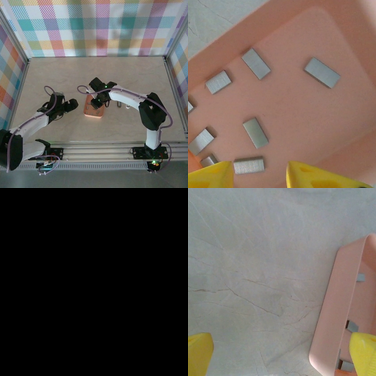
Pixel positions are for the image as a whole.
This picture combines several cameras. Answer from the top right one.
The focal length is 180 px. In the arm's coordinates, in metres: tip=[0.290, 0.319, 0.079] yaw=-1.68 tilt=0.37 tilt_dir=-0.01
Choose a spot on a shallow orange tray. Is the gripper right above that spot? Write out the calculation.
Shallow orange tray: pixel (316, 121)
Spot straight below the gripper: (261, 138)
Error right in the image: about 0.048 m
Error up in the image: about 0.014 m
Image right, in the arm's axes = (cos(yaw), sin(yaw)) = (cos(-1.68), sin(-1.68)) = (-0.109, -0.994)
Image up, in the arm's axes = (-sin(yaw), cos(yaw)) = (0.994, -0.109)
Move = error right * image right + error up * image up = 0.048 * (-0.109, -0.994) + 0.014 * (0.994, -0.109) = (0.009, -0.049) m
New position = tip + move = (0.290, 0.319) + (0.009, -0.049) = (0.299, 0.270) m
Length of the move = sqrt(0.009^2 + (-0.049)^2) = 0.050 m
Lined up (within 0.02 m)? 0.050 >= 0.02, so no
